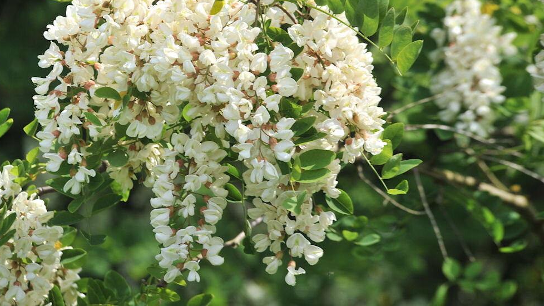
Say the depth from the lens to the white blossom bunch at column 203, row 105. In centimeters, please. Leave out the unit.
91.3
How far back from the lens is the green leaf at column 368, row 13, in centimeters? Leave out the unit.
92.1
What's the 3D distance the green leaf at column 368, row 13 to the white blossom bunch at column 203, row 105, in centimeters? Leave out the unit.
19.5
